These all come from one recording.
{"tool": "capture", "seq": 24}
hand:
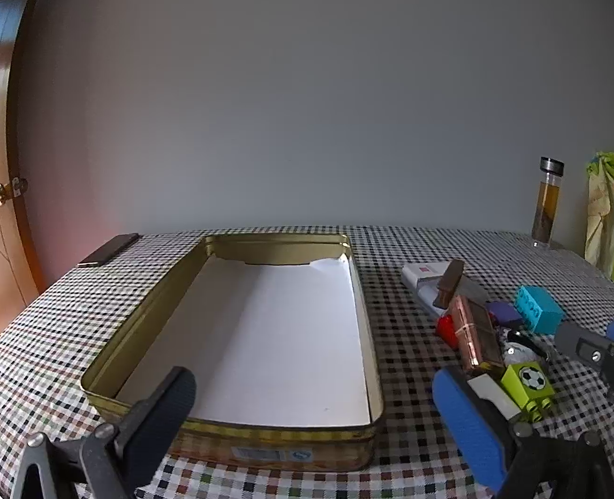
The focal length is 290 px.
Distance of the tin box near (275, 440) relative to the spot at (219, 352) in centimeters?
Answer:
12.7 cm
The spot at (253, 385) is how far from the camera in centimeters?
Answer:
19.6 cm
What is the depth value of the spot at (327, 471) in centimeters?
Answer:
13.3 cm
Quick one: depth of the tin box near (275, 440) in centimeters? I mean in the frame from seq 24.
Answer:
11.8 cm
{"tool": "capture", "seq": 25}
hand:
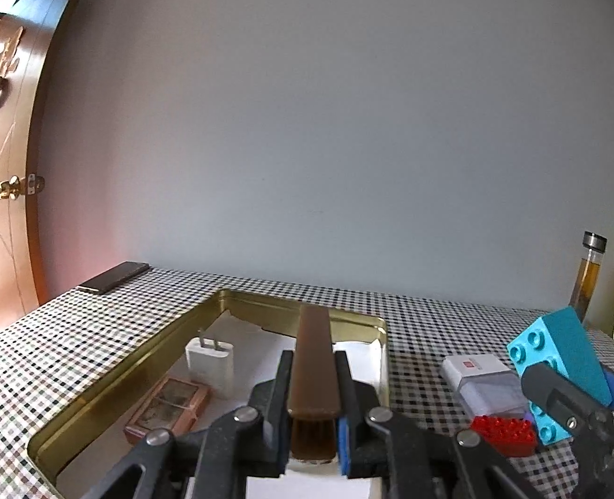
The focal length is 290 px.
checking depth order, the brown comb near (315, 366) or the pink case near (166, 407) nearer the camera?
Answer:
the brown comb
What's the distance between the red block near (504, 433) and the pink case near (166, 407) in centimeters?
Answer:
26.7 cm
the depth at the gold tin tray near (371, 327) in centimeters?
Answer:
29.4 cm
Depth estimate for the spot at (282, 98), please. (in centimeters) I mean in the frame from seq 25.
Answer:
48.4 cm
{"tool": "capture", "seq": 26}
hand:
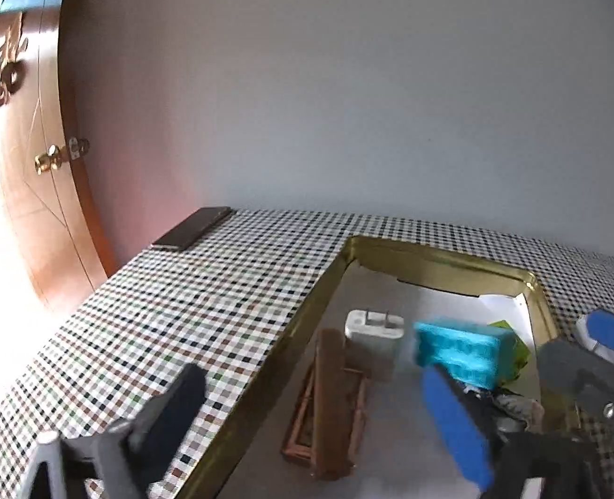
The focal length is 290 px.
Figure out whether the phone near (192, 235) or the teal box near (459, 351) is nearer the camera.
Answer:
the teal box
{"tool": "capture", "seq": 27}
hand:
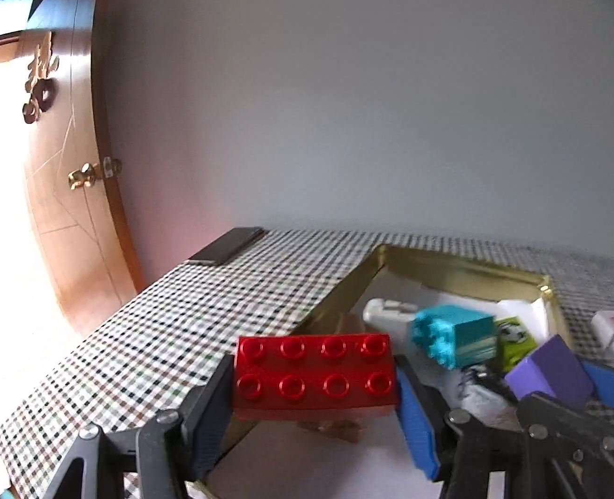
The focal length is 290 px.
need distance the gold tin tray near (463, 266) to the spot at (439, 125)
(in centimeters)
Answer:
27.7 cm
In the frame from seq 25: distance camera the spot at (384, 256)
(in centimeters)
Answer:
52.0 cm
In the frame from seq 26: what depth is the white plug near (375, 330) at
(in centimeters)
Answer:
16.7 cm
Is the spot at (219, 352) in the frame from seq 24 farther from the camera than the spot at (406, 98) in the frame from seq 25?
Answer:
nope
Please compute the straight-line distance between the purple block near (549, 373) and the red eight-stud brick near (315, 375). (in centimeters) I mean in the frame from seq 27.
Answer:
10.0 cm
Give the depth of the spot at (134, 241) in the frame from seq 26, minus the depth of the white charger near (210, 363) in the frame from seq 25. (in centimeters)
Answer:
50.5 cm
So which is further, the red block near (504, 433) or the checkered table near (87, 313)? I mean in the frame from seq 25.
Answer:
the checkered table
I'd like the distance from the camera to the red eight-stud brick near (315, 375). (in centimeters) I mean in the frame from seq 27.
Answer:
9.6 cm
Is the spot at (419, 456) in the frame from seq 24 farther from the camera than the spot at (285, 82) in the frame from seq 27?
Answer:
nope
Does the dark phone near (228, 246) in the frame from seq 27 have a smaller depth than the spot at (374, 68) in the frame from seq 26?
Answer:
nope
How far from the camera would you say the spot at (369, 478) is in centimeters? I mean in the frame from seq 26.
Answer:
12.0 cm
